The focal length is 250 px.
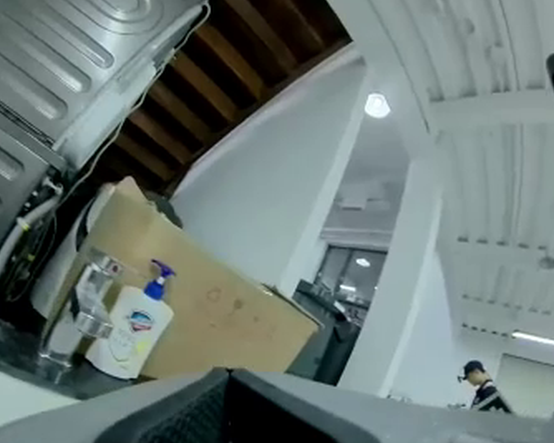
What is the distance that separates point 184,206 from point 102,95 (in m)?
1.552

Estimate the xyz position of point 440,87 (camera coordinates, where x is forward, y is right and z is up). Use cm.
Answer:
(166.7, 123.9, 100.1)

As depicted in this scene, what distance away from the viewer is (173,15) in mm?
647

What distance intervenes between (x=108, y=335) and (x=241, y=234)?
105.7cm

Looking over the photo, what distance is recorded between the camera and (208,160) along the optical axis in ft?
7.775

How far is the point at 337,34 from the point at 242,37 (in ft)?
2.108

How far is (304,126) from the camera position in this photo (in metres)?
1.531

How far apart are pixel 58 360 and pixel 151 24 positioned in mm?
890

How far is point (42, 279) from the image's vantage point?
895 millimetres

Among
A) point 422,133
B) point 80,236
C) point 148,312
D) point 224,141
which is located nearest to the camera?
point 148,312

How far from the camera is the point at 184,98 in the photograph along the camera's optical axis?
5.987 ft

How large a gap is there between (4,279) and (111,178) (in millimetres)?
1923

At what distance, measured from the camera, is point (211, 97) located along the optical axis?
1767 mm

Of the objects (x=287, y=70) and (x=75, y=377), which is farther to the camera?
(x=287, y=70)

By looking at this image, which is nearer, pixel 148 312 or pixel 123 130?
pixel 148 312

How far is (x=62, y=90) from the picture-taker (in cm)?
44.9

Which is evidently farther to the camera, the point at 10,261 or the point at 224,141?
the point at 224,141

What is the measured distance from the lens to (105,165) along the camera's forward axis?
1.984 m

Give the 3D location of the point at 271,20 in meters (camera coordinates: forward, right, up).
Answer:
(1.485, 0.012, 1.361)

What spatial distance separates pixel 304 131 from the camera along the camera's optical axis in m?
1.494

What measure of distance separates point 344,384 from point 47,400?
1.509 metres

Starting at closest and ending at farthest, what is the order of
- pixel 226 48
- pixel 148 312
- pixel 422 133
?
1. pixel 148 312
2. pixel 226 48
3. pixel 422 133

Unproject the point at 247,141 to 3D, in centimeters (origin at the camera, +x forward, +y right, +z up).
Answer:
(198.4, -22.2, 64.6)
